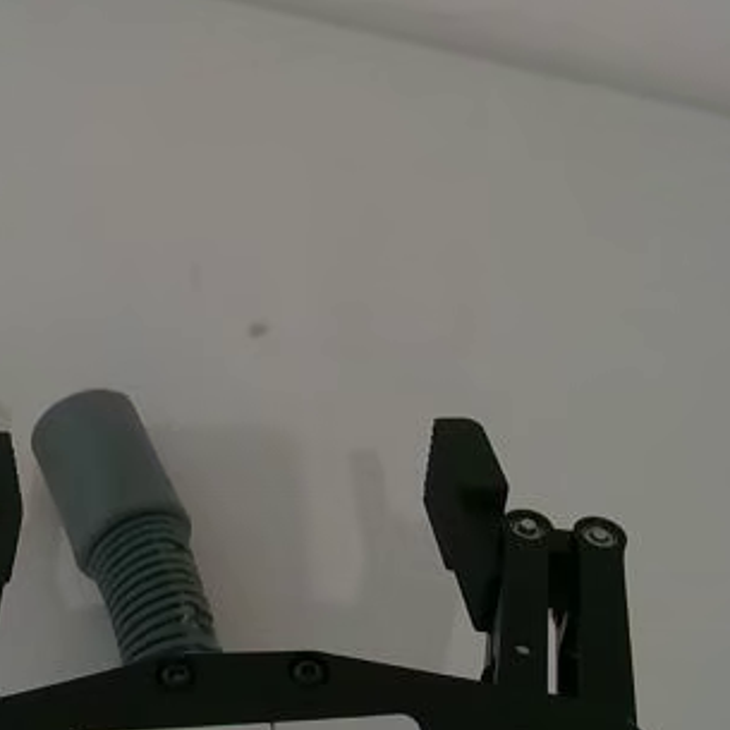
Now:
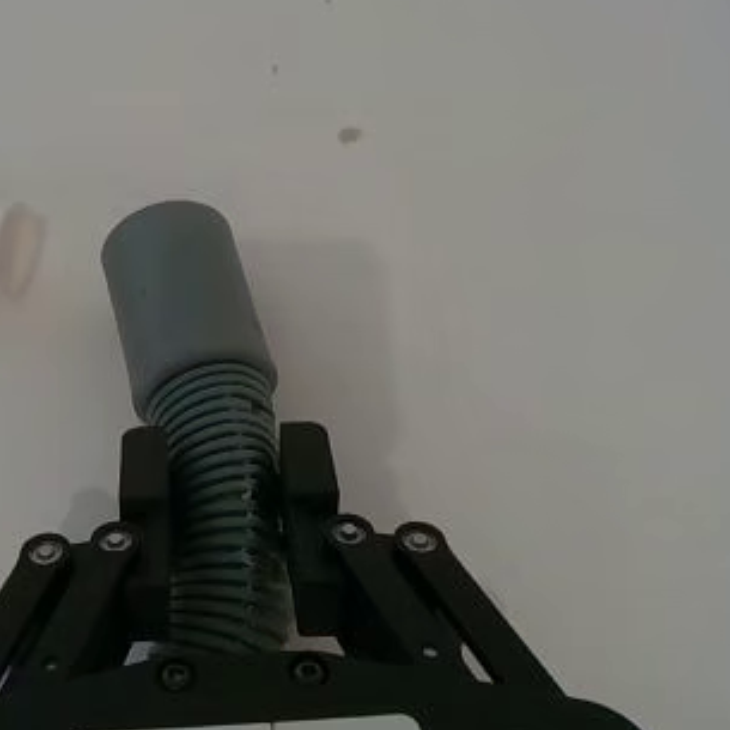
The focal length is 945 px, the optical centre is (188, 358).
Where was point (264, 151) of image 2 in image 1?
[183, 353]
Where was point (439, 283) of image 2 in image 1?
[322, 459]
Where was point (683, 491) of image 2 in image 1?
hidden
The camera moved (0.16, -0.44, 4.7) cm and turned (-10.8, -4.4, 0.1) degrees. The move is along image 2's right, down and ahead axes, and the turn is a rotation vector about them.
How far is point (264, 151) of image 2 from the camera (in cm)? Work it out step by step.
Match in image 1: (183, 353)
Lens distortion: small
With the camera's turn undone = (183, 353) rotated by (10.8, 4.4, -0.1) degrees = (256, 172)
Disparity in y = 172 - 151 = 21 px
Pixels from centre = 172 - 358 = -186 px
Depth = (focal length * move down - pixels from centre * move ahead) / disparity = (945 * (-0.44) - (-186) * 4.7) / 21 = (-415.8 - (-874.2)) / 21 = 458.4 / 21 = 21.8 cm
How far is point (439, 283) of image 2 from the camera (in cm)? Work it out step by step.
Match in image 1: (322, 459)
Lens distortion: small
With the camera's turn undone = (322, 459) rotated by (10.8, 4.4, -0.1) degrees = (397, 280)
Disparity in x = 397 - 439 = -42 px
Pixels from centre = 397 - 188 = 209 px
Depth = (focal length * move right - pixels from centre * move ahead) / disparity = (945 * 0.16 - 209 * 4.7) / (-42) = (151.2 - 982.3) / (-42) = -831.1 / (-42) = 19.8 cm
